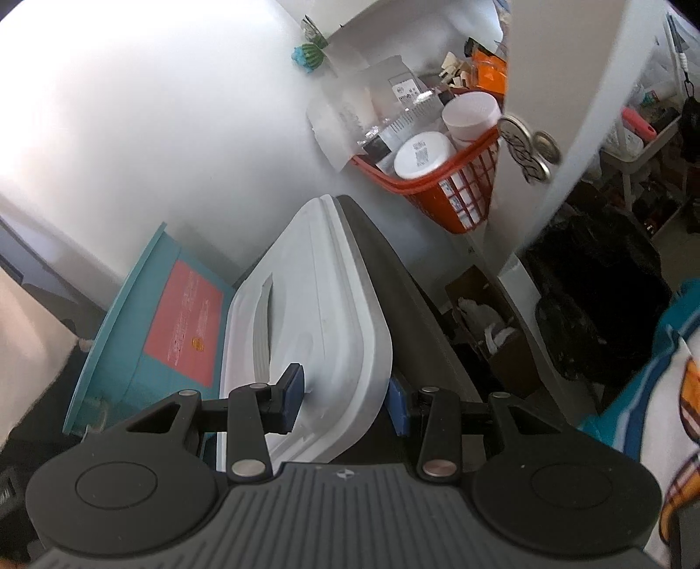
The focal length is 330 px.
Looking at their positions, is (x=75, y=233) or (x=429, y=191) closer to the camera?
(x=429, y=191)

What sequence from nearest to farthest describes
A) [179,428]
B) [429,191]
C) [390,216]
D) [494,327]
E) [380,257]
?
[179,428] → [429,191] → [380,257] → [494,327] → [390,216]

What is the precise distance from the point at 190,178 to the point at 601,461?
0.55 m

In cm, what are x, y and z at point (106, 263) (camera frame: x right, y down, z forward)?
(-45.0, -6.3, 48.7)

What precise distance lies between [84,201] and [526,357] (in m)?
0.80

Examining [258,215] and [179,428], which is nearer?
[179,428]

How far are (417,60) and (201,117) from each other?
1.115 ft

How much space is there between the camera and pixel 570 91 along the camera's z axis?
2.83 inches

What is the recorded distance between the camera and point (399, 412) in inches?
3.93

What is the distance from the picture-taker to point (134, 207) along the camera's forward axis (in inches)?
17.59

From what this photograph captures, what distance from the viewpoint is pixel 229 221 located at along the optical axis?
0.51 metres

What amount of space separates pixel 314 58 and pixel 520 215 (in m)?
0.34

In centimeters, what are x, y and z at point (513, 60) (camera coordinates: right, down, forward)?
(6.4, -9.0, 8.7)

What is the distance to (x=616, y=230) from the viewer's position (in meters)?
0.31

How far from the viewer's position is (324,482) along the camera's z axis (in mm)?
54

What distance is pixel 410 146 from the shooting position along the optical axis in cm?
24.9

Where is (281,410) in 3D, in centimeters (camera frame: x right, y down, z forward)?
(-1.9, 3.4, 9.3)

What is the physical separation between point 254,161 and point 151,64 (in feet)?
0.79

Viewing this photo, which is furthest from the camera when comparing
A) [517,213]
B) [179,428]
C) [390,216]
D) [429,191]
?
[390,216]

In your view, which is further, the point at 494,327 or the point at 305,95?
the point at 494,327

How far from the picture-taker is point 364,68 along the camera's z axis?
35.0 centimetres

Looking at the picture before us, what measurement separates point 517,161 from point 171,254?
0.38 meters

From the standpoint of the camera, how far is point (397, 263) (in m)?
0.36
